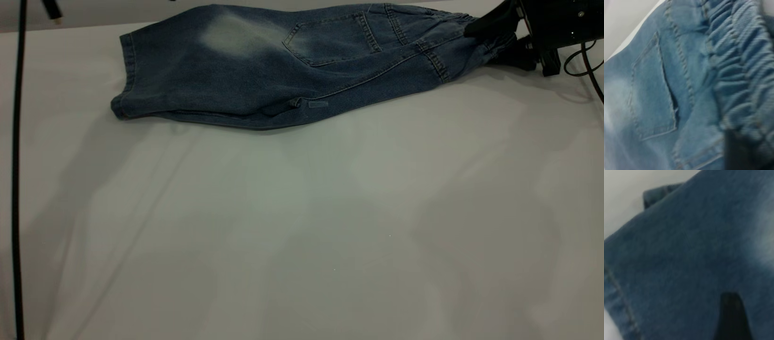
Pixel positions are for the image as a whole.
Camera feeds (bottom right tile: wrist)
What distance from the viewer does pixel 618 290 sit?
23.2 centimetres

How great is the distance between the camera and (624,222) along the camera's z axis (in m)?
0.260

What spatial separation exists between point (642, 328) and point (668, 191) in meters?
0.115

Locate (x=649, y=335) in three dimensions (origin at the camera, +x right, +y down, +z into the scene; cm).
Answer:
(-3.1, 6.3, 23.3)

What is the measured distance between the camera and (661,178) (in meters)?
0.272

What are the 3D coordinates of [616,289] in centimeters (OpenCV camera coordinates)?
(-5.6, 2.6, 23.2)

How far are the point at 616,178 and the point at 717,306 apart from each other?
14.5cm

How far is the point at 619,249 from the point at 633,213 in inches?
1.79

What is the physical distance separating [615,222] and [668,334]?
0.350 feet

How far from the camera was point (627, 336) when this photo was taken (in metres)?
0.235

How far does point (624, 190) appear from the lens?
0.874 ft

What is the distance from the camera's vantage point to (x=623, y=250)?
0.231 metres

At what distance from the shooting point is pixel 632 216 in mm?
262

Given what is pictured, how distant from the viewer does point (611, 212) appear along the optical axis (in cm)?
26.1

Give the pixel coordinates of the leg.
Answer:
(722, 225)
